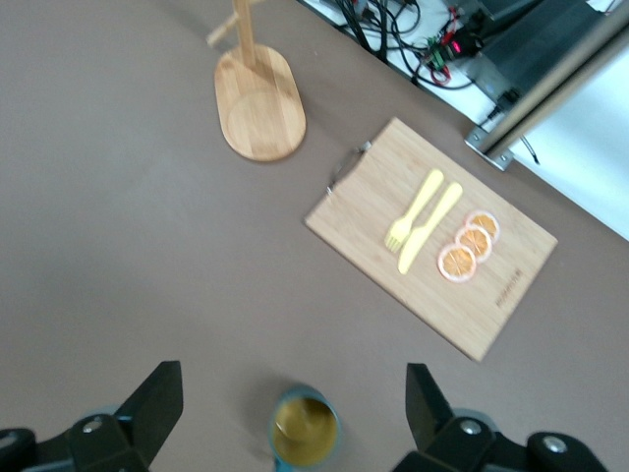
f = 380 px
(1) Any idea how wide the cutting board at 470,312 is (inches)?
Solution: 12.8
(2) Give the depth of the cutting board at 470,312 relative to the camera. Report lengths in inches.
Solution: 22.2
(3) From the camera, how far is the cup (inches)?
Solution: 20.5
